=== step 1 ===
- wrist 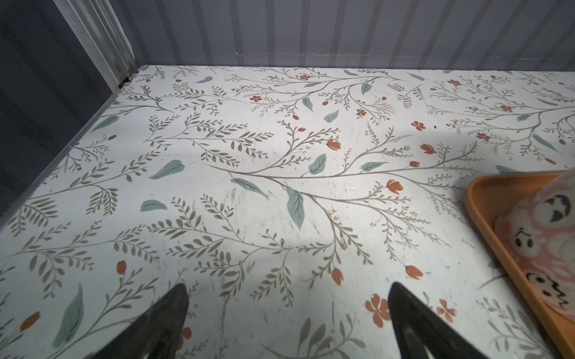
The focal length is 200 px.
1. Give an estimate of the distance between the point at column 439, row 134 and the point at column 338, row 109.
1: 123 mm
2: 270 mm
1
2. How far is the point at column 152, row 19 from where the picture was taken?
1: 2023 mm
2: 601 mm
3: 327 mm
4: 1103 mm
3
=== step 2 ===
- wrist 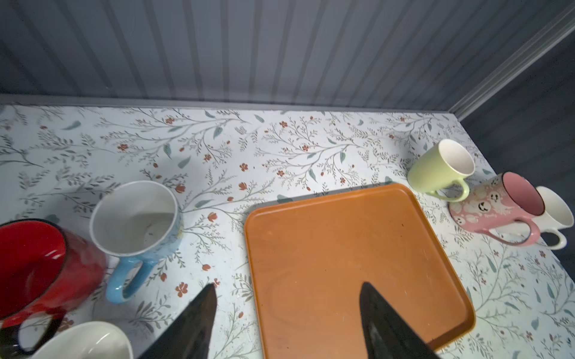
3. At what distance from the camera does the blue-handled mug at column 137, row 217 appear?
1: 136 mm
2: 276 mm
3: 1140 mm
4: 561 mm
2
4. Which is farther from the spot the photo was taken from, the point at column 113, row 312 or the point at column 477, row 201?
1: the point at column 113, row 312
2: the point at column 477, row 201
2
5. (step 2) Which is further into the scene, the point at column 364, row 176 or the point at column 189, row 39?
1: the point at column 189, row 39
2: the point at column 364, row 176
2
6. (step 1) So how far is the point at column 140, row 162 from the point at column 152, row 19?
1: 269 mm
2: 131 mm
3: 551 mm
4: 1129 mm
1
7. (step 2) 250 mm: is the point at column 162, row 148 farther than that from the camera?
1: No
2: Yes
2
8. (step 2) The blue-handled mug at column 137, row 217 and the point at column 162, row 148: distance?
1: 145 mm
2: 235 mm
1
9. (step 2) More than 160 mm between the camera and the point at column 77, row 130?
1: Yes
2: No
1
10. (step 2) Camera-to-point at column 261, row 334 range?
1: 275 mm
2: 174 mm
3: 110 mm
1
